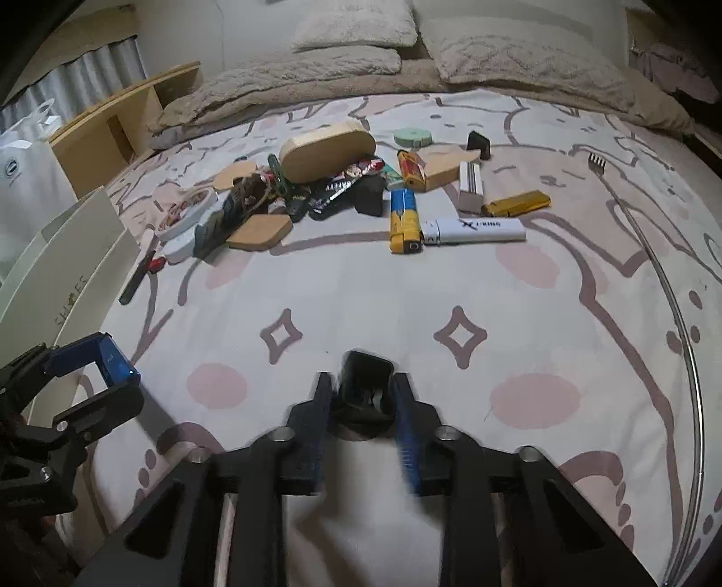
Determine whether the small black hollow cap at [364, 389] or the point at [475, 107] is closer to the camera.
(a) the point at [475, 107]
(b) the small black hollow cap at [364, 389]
b
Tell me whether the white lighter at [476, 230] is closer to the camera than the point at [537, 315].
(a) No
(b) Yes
a
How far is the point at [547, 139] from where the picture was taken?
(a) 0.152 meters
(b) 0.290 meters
b
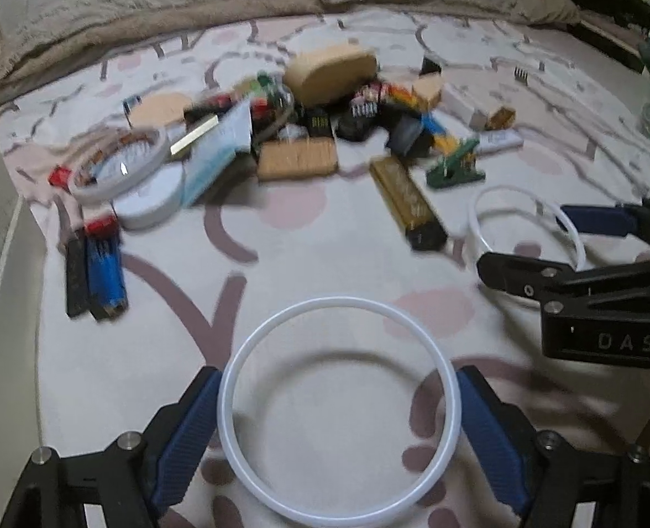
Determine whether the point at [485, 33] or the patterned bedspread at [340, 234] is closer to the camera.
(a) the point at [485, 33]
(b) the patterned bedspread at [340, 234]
b
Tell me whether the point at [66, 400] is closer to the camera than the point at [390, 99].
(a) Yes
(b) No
a
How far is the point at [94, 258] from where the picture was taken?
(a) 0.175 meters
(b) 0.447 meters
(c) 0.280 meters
a
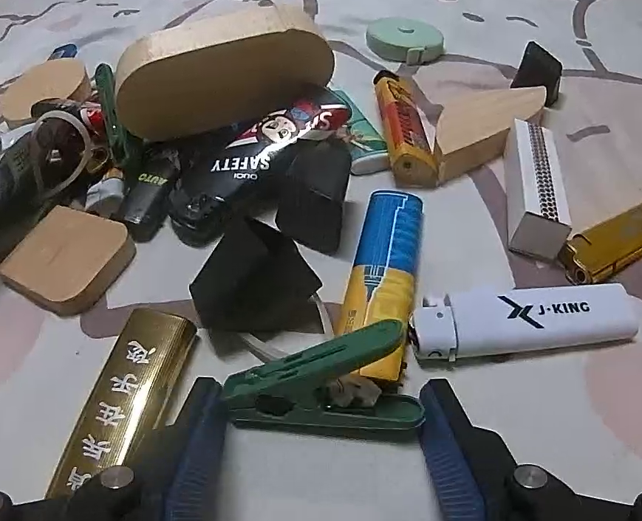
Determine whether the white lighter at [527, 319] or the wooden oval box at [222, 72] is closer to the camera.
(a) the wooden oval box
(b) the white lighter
b
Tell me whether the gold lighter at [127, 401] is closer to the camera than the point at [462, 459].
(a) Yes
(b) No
b
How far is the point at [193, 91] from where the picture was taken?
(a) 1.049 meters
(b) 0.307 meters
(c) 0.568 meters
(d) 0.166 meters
d
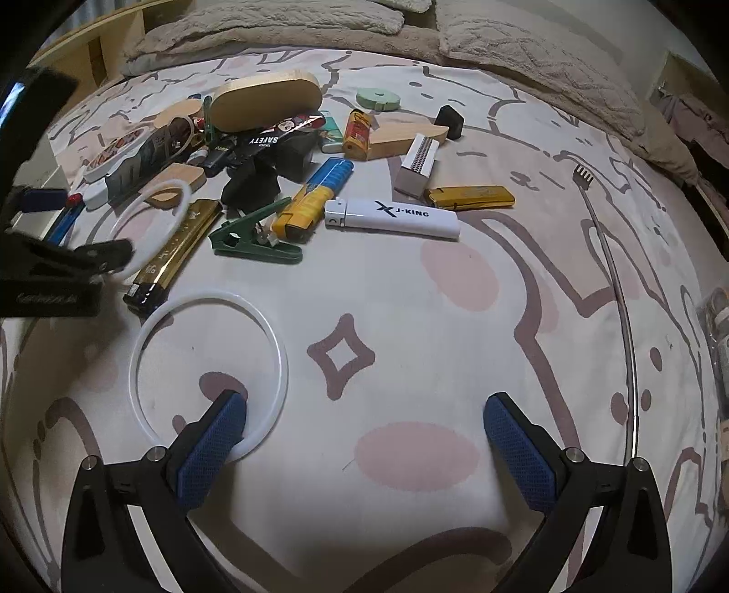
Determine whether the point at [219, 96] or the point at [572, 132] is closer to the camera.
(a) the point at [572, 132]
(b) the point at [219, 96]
b
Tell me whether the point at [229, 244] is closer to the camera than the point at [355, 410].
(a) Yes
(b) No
b
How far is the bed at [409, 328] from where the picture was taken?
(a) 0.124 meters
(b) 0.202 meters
a
